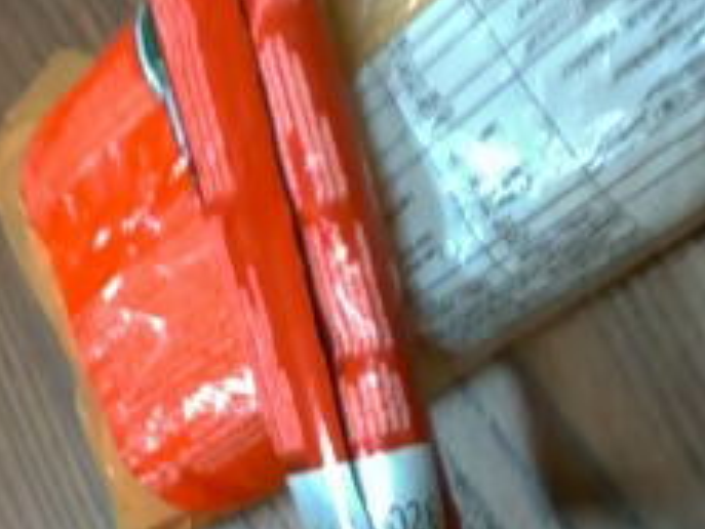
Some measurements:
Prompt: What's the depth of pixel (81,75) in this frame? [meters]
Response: 0.190

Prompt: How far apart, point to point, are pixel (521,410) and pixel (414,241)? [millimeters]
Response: 43

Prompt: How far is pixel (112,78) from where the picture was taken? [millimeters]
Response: 170

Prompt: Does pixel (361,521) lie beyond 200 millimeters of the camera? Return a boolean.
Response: False

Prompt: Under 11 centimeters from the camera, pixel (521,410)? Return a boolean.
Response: False

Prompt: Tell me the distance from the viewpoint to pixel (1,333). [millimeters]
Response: 232

